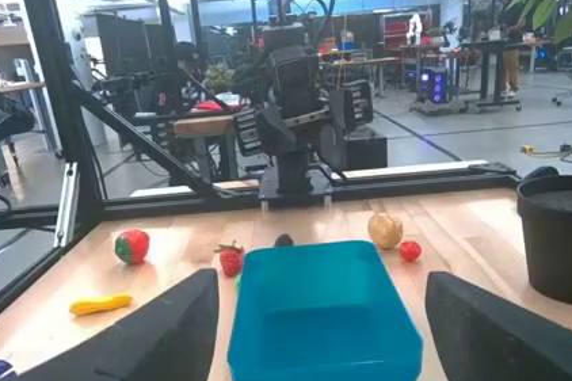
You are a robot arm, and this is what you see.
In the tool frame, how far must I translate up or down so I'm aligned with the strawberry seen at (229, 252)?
down 0.165 m
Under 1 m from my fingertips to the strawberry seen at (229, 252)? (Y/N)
Y
